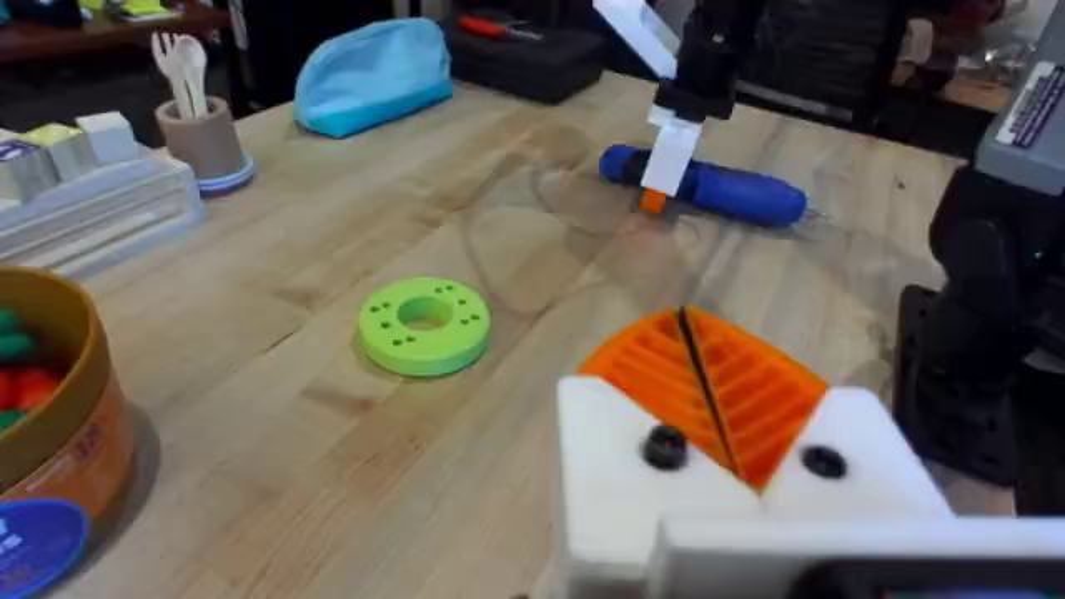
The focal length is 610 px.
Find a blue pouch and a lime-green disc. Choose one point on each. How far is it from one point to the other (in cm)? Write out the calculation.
Blue pouch: at (375, 75), depth ≈ 69.0 cm
Lime-green disc: at (423, 315), depth ≈ 43.3 cm
Difference across the image ≈ 28.6 cm
Depth difference = 69.0 − 43.3 = 25.7 cm
Straight-line distance = √(difference across the image² + depth difference²) = √(28.6² + 25.7²) = 38.5 cm
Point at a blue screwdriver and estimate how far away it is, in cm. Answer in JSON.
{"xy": [749, 197], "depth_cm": 57.0}
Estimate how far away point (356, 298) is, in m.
0.452
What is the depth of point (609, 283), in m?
0.496
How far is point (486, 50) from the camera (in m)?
0.805
